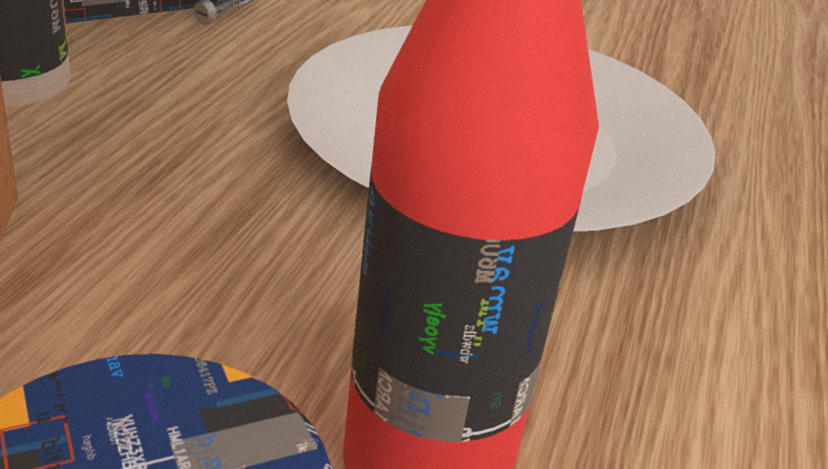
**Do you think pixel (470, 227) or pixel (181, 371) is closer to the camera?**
It looks like pixel (181, 371) is nearer.

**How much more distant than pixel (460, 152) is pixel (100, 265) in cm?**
Close to 16.9cm.

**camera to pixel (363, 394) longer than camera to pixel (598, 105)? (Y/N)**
N.

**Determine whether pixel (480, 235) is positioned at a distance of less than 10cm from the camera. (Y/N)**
N.

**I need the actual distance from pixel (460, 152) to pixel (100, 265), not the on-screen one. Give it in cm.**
Estimated: 22.5cm.

